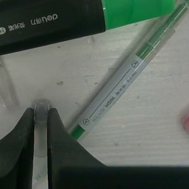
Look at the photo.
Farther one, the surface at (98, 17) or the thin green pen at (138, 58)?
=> The thin green pen at (138, 58)
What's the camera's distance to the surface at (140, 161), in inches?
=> 6.8 inches
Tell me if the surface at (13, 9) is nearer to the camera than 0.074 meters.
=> Nope
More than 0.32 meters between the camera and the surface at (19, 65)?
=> Nope
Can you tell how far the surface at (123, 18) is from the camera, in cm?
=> 12.3 centimeters
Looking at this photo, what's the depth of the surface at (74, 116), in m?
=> 0.153 meters
